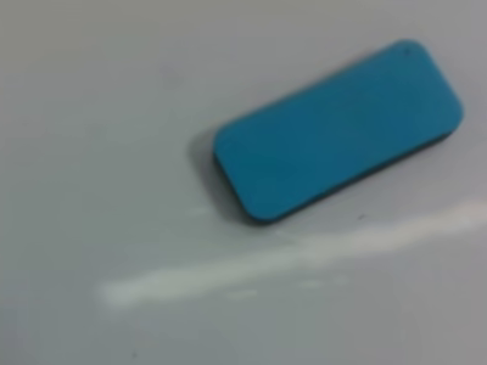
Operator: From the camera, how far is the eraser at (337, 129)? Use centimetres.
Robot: approx. 34.4 cm
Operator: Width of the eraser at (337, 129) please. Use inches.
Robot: approx. 2.0 in
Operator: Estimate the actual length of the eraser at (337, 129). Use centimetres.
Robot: approx. 11.3 cm
